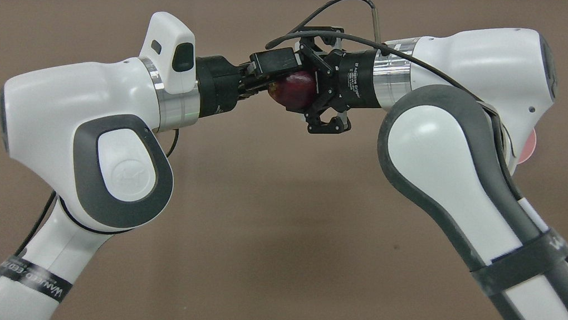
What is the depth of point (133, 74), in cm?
40.5
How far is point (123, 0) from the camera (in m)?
0.929
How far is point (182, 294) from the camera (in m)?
0.825
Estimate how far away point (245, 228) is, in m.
0.854
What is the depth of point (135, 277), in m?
0.822
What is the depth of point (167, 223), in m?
0.847
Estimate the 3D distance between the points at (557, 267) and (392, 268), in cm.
61.0
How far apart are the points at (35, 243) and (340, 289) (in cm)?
58.7
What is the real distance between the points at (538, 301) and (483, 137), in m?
0.125
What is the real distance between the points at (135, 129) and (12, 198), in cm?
71.1
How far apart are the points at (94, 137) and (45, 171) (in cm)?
5.6
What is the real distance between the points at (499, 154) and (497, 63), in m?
0.107
